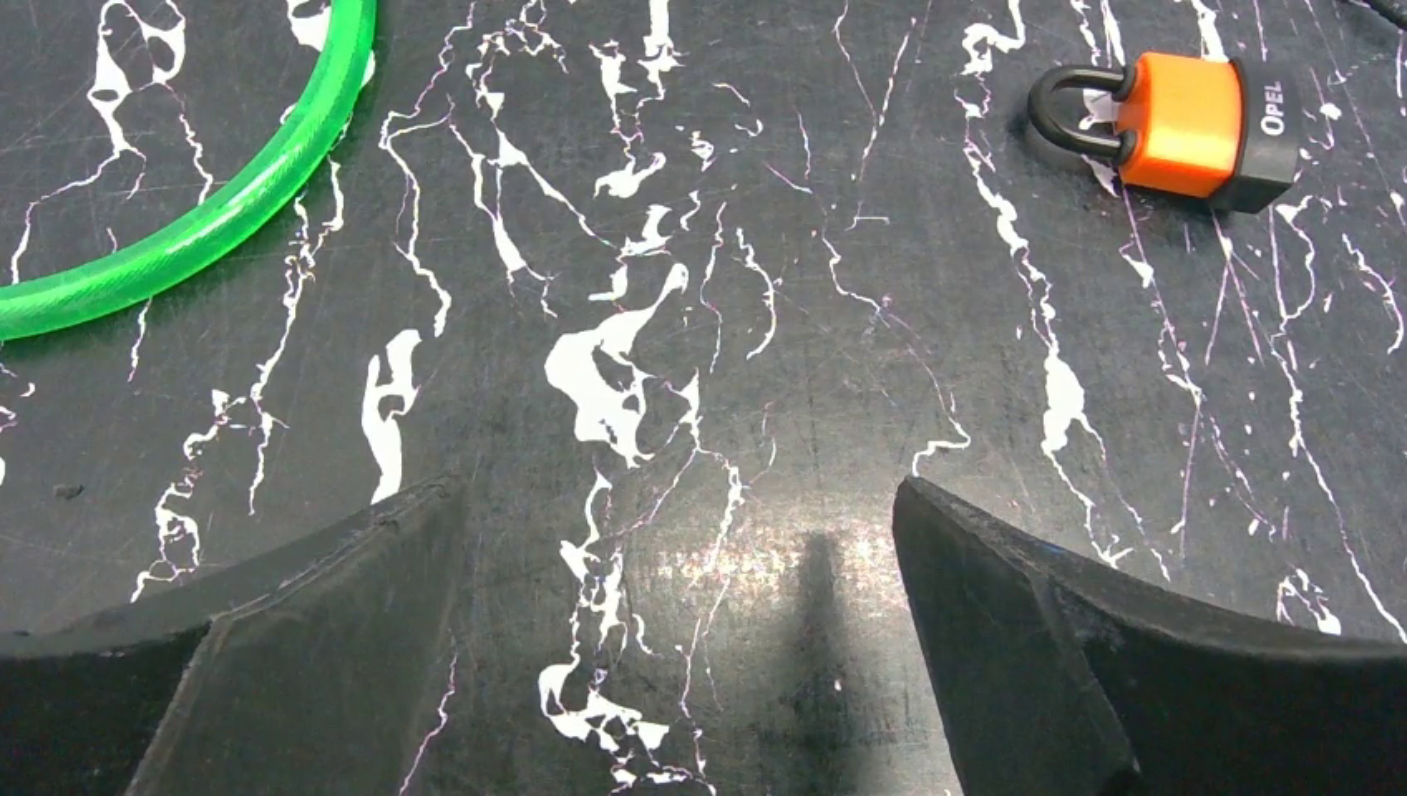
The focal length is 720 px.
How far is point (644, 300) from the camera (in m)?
0.195
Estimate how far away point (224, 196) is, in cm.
18.4
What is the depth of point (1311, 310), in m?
0.211
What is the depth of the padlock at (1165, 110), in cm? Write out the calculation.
Physical span ~ 4.1 cm
Edges: (1154, 188), (1174, 55)
Apparent span = sqrt((1174 - 1154)**2 + (188 - 55)**2) = 134 px
Distance from the camera = focal length * physical span / apparent span = 720 * 4.1 / 134 = 22.0 cm
